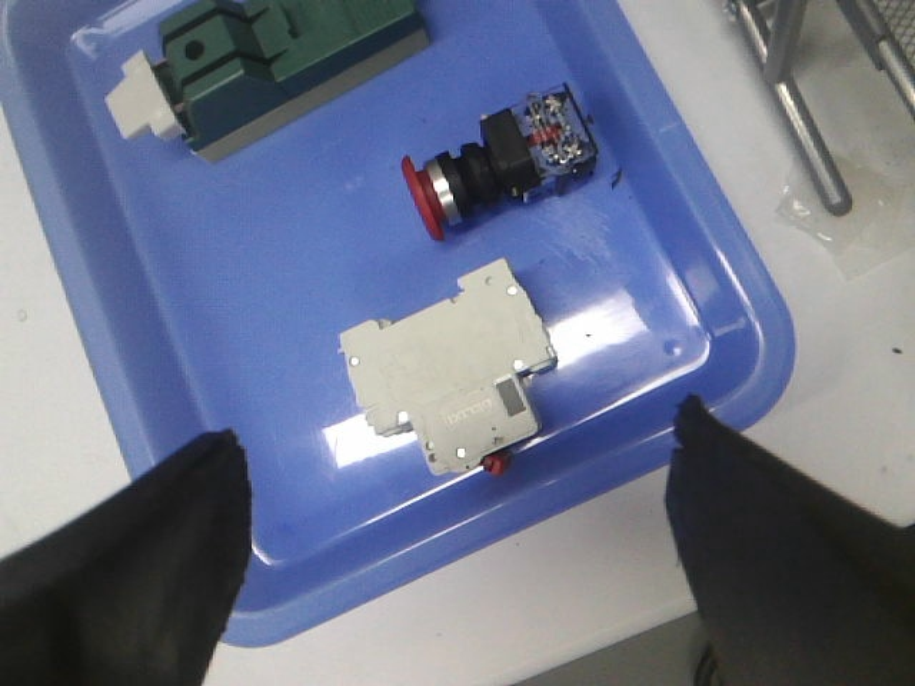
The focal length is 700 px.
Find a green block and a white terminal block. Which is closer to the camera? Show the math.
Green block: pixel (273, 59), depth: about 29.9 cm
White terminal block: pixel (446, 369), depth: about 26.5 cm
Compare the depths: 26.5 < 29.9
Closer: white terminal block
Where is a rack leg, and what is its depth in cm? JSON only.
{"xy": [801, 116], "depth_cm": 27.7}
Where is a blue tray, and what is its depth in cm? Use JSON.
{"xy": [230, 345], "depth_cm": 32.0}
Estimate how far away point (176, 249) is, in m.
0.331
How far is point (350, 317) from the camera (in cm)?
31.0
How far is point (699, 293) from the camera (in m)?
0.279
